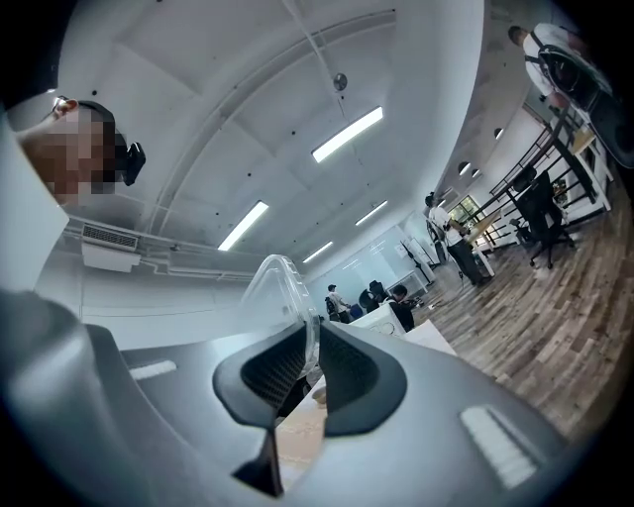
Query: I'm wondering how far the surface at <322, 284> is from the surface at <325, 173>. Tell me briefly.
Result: Estimated: 3.96 m.
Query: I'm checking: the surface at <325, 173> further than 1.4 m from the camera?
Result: Yes.
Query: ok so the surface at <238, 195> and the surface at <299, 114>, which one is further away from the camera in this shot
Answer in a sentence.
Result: The surface at <238, 195> is the farther one.
